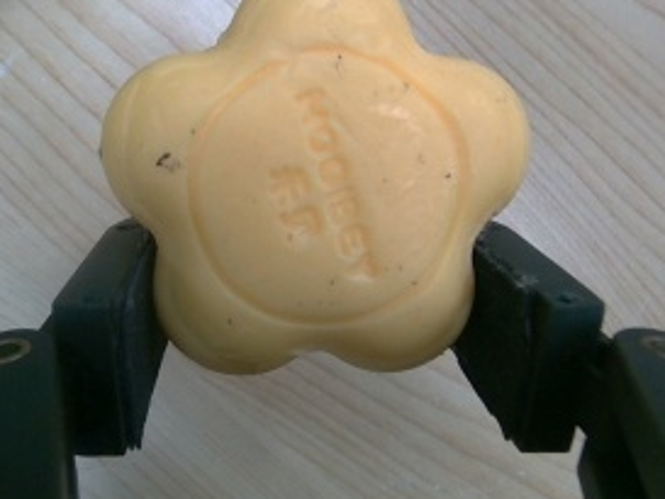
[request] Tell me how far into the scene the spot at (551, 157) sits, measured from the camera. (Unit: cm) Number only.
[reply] 16.2
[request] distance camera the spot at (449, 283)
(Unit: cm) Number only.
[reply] 7.5
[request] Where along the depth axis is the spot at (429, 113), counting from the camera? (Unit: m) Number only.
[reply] 0.067
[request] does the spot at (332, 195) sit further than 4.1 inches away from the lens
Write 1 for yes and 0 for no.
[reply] 0
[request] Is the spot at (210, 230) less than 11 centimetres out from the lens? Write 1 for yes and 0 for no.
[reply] 1
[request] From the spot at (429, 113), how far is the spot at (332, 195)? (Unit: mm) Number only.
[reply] 16
